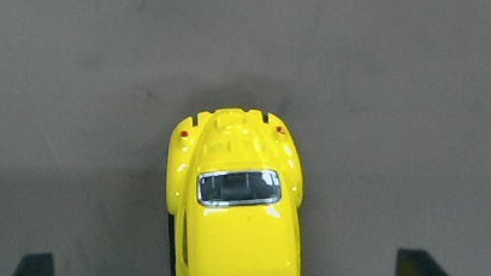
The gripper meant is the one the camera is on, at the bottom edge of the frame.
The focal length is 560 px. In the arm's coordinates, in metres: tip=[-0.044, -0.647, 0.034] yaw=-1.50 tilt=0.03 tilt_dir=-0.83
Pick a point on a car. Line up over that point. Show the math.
Car: pixel (236, 257)
Going straight down, the gripper lands at: (223, 269)
Offset right in the image ≈ 0.003 m
Offset up in the image ≈ 0.007 m
Image right, in the arm's axes = (cos(yaw), sin(yaw)) = (cos(-1.50), sin(-1.50)) = (0.071, -0.997)
Image up, in the arm's axes = (-sin(yaw), cos(yaw)) = (0.997, 0.071)
Move = offset right · image right + offset up · image up = 0.003 · (0.071, -0.997) + 0.007 · (0.997, 0.071) = (0.007, -0.002) m
New position = tip + move = (-0.044, -0.647) + (0.007, -0.002) = (-0.037, -0.649) m
Length of the move = √(0.007² + (-0.002)²) = 0.007 m
Lined up to begin with (within 0.02 m)? 0.007 < 0.02, so yes
